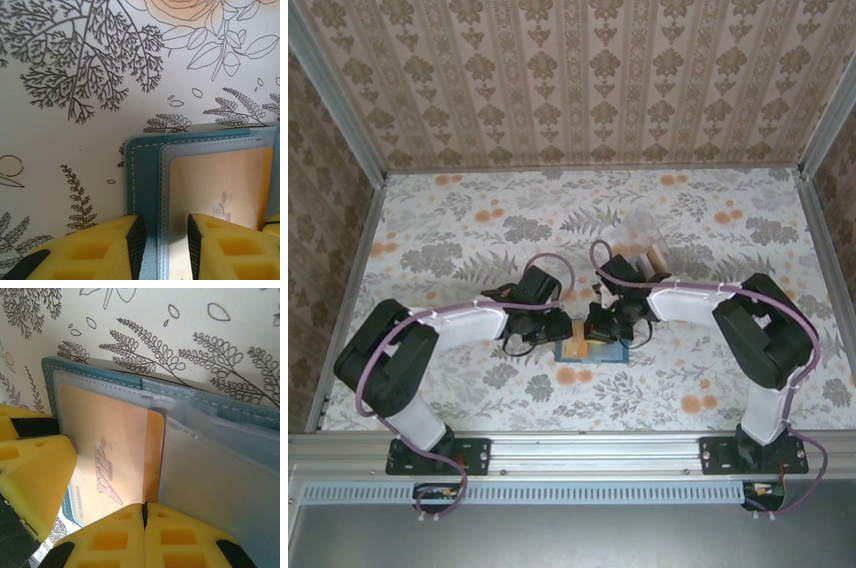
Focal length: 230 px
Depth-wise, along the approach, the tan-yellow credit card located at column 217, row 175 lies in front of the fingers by 1.3 cm.
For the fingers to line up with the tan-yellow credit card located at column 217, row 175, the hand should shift 2.3 cm to the right.
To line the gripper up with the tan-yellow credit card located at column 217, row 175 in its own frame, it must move 1.5 cm up.
